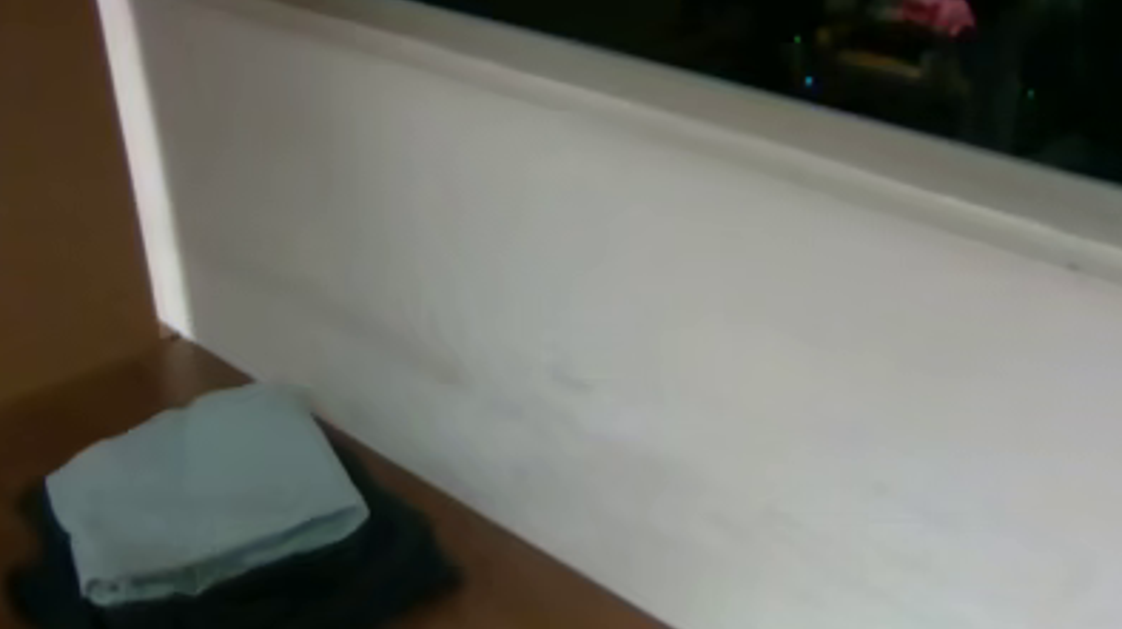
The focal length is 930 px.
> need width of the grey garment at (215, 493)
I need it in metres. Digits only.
0.195
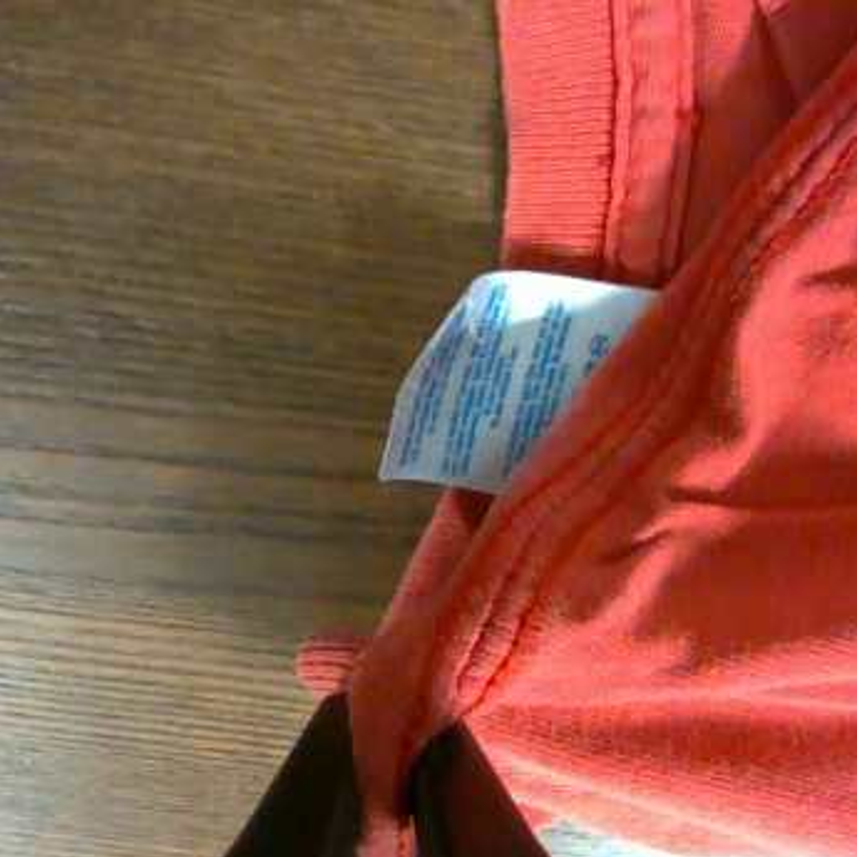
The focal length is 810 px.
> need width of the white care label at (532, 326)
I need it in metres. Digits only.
0.022
